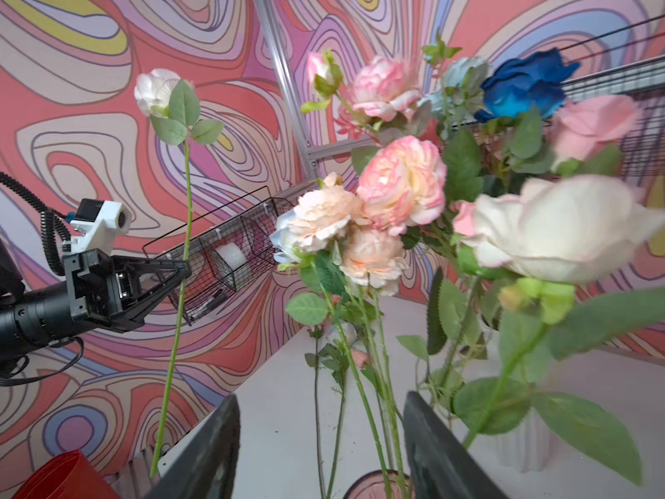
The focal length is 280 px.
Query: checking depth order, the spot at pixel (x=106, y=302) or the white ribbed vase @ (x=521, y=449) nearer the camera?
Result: the spot at pixel (x=106, y=302)
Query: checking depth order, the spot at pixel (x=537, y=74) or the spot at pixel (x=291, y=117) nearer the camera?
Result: the spot at pixel (x=537, y=74)
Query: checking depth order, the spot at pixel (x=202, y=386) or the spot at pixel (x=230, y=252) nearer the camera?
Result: the spot at pixel (x=230, y=252)
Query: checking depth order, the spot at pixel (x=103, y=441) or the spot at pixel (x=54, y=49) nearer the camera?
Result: the spot at pixel (x=54, y=49)
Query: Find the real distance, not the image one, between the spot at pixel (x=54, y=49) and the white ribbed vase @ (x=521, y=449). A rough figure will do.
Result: approximately 100 centimetres
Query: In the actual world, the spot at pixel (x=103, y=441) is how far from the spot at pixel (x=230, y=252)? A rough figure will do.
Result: approximately 49 centimetres
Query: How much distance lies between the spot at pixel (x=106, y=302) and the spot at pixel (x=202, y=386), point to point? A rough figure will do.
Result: approximately 56 centimetres
